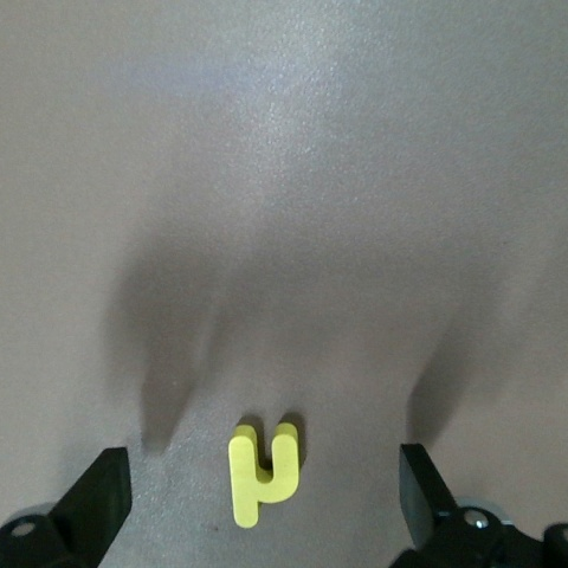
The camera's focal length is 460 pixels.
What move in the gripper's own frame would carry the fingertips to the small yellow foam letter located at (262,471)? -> Left 0.0 inches / down 0.1 inches / back 0.3 inches.
